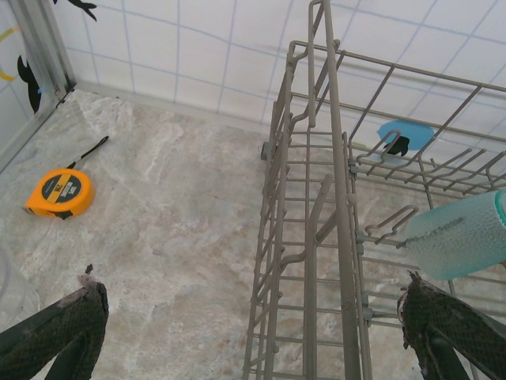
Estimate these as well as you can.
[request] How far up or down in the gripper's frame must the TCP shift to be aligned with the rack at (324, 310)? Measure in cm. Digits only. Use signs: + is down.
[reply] 18.6
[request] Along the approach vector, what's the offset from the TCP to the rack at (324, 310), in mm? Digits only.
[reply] 160
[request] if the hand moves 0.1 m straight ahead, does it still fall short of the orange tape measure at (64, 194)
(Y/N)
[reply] Y.
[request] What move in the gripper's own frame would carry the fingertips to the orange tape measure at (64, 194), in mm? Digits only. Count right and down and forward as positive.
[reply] [-216, 91, 238]
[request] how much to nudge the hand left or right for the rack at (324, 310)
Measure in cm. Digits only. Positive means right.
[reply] 7.4
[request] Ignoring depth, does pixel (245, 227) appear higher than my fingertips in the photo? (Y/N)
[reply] Y.
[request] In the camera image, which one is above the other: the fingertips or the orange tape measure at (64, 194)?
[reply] The orange tape measure at (64, 194).
